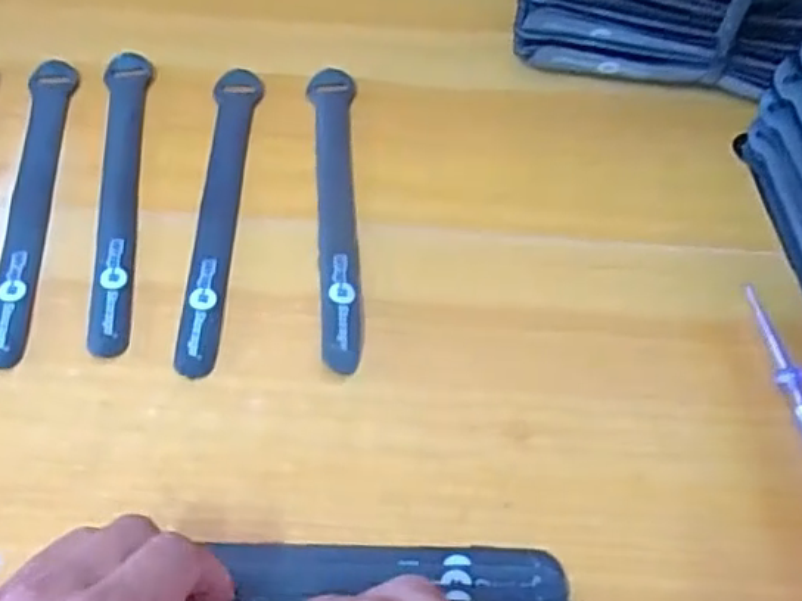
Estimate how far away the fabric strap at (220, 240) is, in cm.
44.4
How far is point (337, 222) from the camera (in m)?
0.442
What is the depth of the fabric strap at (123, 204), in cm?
44.7
